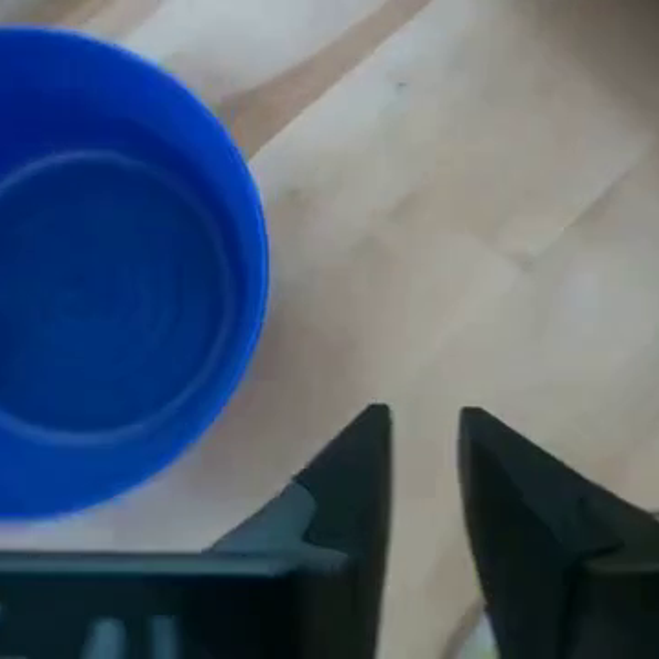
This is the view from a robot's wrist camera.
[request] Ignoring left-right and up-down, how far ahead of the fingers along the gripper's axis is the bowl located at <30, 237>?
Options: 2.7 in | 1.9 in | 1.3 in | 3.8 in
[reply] 3.8 in
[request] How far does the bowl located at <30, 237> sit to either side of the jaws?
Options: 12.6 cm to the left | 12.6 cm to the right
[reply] 12.6 cm to the left
